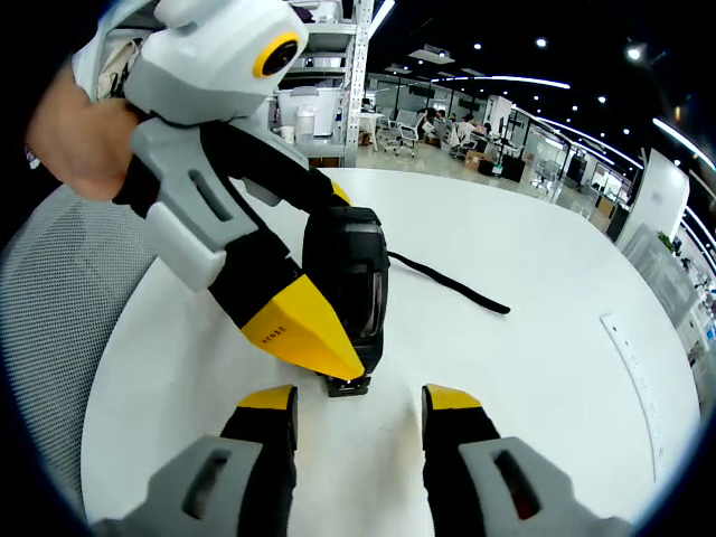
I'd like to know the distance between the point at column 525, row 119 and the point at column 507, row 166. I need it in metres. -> Straight line: 1.779 m.
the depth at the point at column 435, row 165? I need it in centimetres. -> It's roughly 367.8 cm from the lens.
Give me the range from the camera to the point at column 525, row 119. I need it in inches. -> Somewhere near 144.4 in.
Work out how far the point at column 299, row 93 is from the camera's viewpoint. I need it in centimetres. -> The depth is 79.7 cm.
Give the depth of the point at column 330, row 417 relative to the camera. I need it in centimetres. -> The camera is 12.5 cm from the point at column 330, row 417.
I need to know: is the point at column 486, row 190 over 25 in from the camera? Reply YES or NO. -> NO
